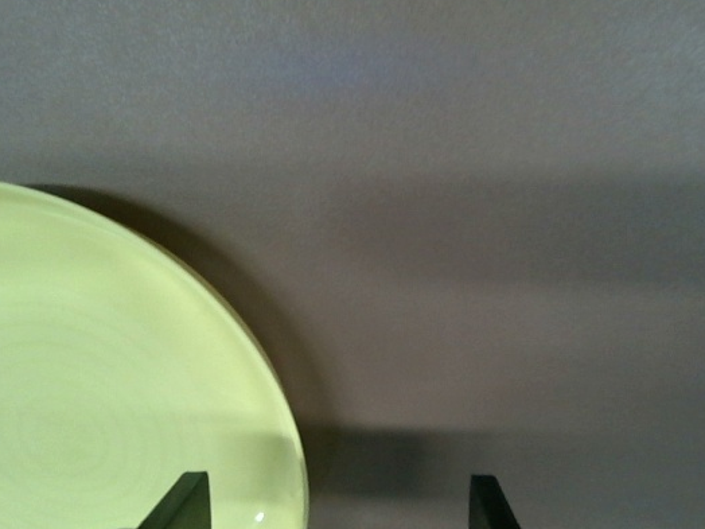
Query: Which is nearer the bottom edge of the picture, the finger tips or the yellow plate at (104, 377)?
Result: the finger tips
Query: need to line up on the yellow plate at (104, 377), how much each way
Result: 7.7 centimetres left, 3.6 centimetres up
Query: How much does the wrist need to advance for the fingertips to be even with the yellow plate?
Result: 0.6 centimetres
